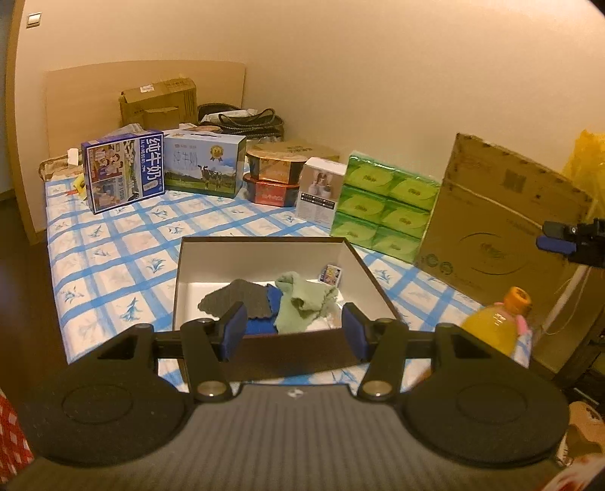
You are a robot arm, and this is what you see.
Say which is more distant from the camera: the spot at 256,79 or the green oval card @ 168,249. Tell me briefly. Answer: This image doesn't seem to have a green oval card in it.
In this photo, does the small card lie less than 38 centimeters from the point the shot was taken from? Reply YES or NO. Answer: NO
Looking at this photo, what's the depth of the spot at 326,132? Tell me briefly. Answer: It's about 147.7 centimeters away.
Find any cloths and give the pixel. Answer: 302,301
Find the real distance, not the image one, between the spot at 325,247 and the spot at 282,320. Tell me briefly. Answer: That's roughly 20.0 centimeters.
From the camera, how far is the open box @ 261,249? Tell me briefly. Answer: 56.1 centimeters.
